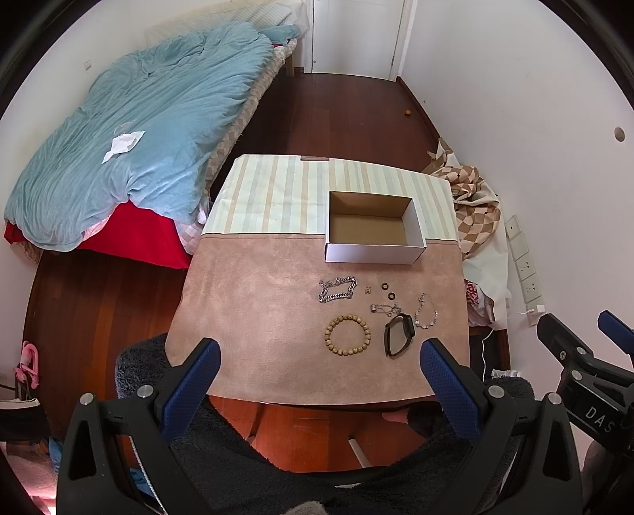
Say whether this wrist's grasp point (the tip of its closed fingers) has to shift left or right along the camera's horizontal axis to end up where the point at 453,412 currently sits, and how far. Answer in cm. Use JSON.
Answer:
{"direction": "right", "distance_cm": 5.3}

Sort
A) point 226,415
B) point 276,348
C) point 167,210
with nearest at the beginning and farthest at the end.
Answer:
point 276,348
point 167,210
point 226,415

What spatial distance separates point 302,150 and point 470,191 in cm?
91.9

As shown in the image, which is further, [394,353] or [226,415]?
[226,415]

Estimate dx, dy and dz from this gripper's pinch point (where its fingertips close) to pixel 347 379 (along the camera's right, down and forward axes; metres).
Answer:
(0.048, 0.150, 0.246)

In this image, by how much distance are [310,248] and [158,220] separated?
41.9 centimetres

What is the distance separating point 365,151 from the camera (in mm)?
1298

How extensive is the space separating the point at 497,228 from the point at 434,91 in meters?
1.212

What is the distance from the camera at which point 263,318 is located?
417 millimetres

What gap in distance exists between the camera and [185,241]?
1.988ft

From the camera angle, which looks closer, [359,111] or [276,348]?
[276,348]

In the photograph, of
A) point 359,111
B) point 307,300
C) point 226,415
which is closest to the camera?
point 307,300

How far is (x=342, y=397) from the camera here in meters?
0.363

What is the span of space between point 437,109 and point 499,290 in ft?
4.412

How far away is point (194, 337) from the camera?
15.43 inches

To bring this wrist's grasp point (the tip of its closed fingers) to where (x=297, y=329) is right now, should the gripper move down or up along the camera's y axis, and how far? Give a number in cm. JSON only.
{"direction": "down", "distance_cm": 7.1}

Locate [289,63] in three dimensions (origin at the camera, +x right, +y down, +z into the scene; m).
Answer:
(-0.276, -1.943, 1.686)

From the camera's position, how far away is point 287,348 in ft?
1.301

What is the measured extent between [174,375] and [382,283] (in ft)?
1.373

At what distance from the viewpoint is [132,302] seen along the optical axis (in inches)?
33.12

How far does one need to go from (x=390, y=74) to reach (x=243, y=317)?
105.15 inches

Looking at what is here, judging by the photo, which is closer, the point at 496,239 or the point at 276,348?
the point at 276,348

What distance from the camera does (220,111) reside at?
1.821 ft

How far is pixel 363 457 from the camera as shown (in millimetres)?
519

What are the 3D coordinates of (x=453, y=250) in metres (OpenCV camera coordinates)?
(0.309, -0.042, 0.494)

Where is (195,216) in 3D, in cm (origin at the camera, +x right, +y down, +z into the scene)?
(-31.3, -13.2, 55.3)

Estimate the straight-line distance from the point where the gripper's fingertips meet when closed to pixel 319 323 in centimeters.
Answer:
29.3
